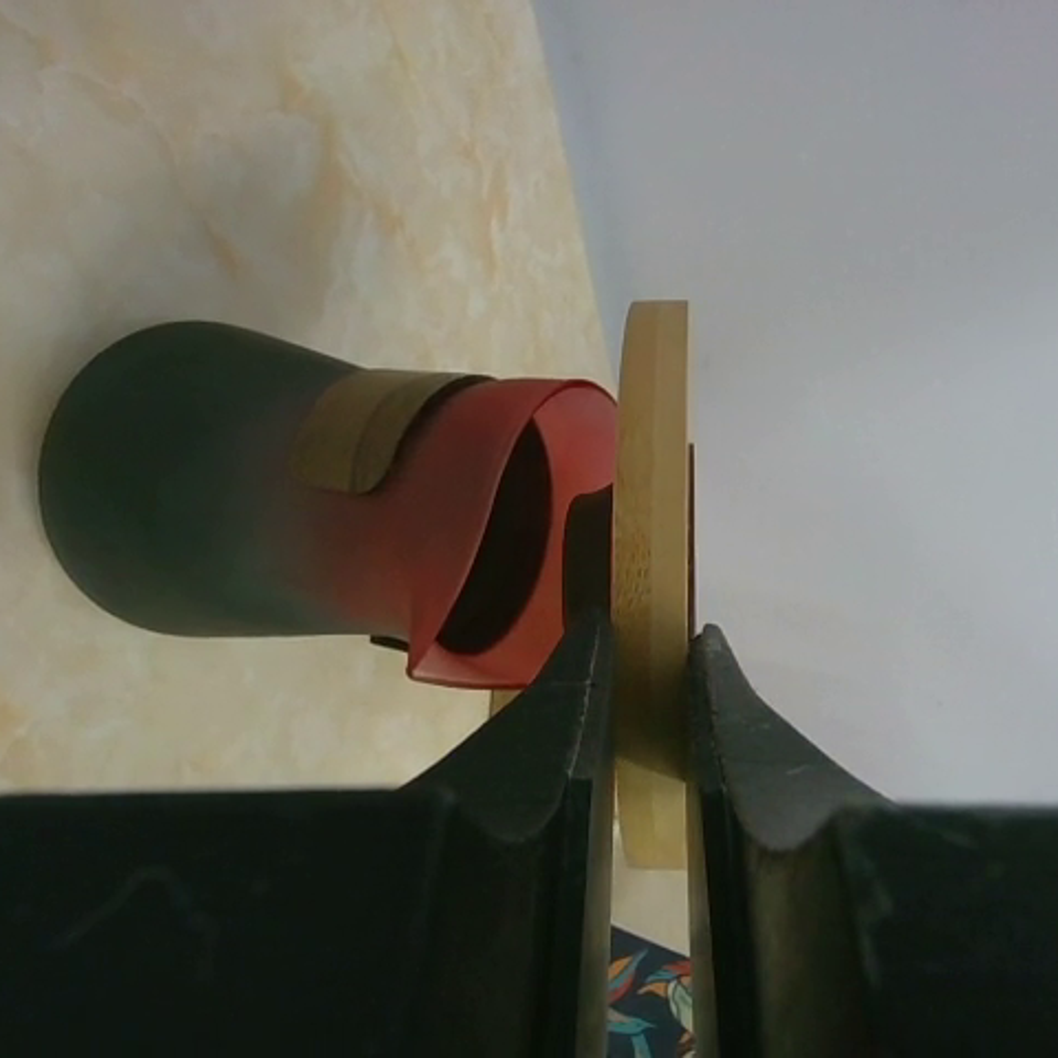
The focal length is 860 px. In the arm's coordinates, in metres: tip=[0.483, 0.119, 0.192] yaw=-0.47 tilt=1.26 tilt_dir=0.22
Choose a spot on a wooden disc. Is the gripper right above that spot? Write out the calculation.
Wooden disc: pixel (655, 395)
Where the gripper would land: (67, 556)
Gap right in the picture ≈ 0.000 m
Gap up in the picture ≈ 0.042 m
Picture right, in the arm's axes = (cos(yaw), sin(yaw)) = (cos(-0.47), sin(-0.47)) = (0.892, -0.453)
Picture up, in the arm's axes = (-sin(yaw), cos(yaw)) = (0.453, 0.892)
Move = gap right × picture right + gap up × picture up = 0.000 × (0.892, -0.453) + 0.042 × (0.453, 0.892) = (0.019, 0.037) m
Target = tip + move = (0.483, 0.119) + (0.019, 0.037) = (0.502, 0.156) m
Distance to move = √(0.019² + 0.037²) = 0.042 m
Lined up (within 0.02 m)? 0.042 ≥ 0.02, so no
